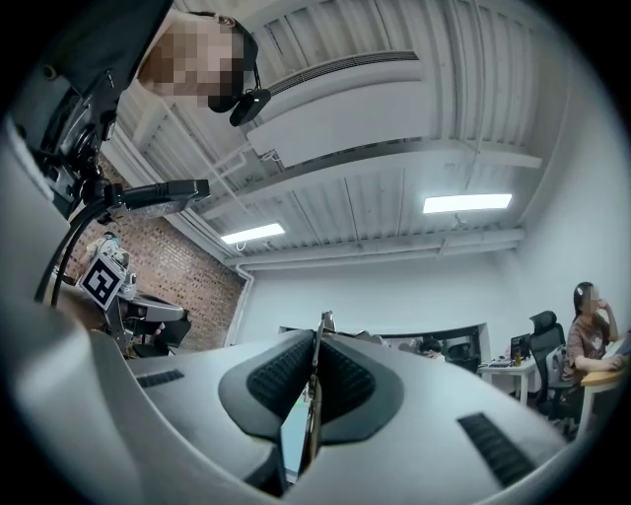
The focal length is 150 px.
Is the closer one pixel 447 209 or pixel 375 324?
pixel 447 209

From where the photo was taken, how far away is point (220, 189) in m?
2.008

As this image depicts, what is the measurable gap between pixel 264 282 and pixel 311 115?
3156mm

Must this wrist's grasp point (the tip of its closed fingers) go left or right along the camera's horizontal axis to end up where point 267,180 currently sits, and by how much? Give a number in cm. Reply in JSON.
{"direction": "left", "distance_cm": 59.2}

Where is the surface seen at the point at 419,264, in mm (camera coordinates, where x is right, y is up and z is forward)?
(1847, -245, 2305)

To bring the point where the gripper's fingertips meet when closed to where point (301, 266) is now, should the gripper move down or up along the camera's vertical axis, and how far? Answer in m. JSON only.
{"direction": "down", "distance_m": 0.228}

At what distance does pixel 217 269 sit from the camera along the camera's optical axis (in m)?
2.808

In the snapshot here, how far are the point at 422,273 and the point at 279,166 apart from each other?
2.754 metres

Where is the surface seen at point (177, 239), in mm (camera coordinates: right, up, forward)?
(-2427, 210, 2074)

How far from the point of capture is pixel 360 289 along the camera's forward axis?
8.175 feet

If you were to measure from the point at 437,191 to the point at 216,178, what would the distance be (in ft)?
9.366

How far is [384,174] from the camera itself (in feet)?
5.244

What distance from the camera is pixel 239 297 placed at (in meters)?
3.222

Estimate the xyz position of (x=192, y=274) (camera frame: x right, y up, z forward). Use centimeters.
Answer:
(-226.6, -44.0, 228.1)

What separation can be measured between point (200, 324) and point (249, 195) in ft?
8.306

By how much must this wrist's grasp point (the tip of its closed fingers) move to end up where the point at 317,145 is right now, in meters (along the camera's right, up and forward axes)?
(0.034, 1.012, 1.077)

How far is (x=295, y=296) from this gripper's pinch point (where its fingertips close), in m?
2.888

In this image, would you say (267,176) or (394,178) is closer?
(394,178)

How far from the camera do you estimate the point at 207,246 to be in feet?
8.400

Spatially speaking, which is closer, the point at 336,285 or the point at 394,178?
the point at 394,178

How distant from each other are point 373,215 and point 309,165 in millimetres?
1217

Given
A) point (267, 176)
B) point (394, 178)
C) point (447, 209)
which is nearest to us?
point (447, 209)

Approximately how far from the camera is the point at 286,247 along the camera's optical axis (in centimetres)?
315.7

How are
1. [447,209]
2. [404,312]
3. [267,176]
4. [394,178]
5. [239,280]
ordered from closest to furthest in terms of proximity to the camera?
[447,209]
[394,178]
[267,176]
[404,312]
[239,280]

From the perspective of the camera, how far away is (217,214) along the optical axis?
210.2 cm

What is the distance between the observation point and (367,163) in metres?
1.261

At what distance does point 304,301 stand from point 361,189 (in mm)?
2138
